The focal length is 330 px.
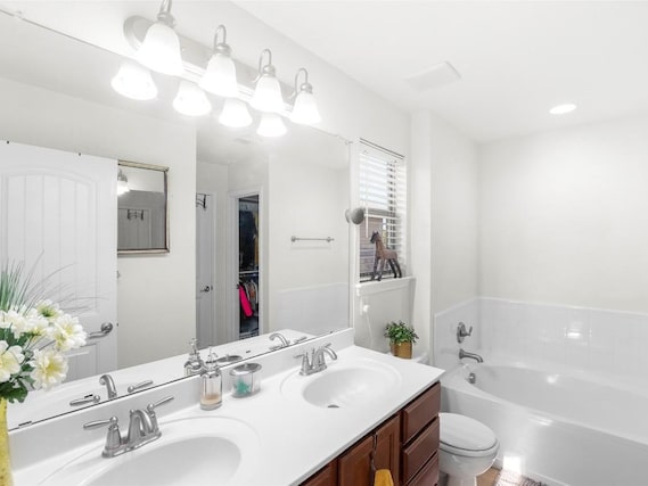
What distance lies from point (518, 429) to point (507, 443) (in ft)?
0.42

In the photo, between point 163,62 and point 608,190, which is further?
point 608,190

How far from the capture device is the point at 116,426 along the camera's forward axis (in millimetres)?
934

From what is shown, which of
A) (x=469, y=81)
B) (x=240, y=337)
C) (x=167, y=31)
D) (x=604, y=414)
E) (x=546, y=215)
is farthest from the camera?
(x=546, y=215)

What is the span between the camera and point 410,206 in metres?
2.42

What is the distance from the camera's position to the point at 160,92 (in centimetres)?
116

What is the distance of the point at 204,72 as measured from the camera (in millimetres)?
1241

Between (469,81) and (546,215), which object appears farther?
(546,215)

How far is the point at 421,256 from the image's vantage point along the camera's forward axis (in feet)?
7.81

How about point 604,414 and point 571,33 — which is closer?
point 571,33

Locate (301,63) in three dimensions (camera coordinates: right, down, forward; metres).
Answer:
(-0.11, -0.89, 1.63)

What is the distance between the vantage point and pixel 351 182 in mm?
1943

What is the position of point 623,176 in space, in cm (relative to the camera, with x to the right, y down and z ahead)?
(229, -51, 248)

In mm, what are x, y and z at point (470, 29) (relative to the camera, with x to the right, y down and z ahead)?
(668, -972, 1481)

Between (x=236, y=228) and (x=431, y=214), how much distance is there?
1.49 meters

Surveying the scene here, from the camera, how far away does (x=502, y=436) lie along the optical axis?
7.02 feet

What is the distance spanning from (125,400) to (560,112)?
10.1 ft

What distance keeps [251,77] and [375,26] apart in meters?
0.62

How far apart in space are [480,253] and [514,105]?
4.62 ft

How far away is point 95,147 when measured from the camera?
1.01m

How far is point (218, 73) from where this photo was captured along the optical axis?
1.21 m

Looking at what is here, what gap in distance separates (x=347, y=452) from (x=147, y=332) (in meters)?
0.77

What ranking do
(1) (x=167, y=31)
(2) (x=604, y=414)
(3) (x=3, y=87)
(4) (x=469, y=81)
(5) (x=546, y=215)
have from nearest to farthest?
(3) (x=3, y=87) → (1) (x=167, y=31) → (4) (x=469, y=81) → (2) (x=604, y=414) → (5) (x=546, y=215)
